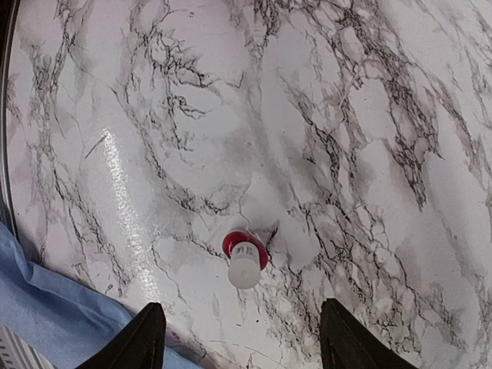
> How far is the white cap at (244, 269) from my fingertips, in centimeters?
Roughly 2.4 cm.
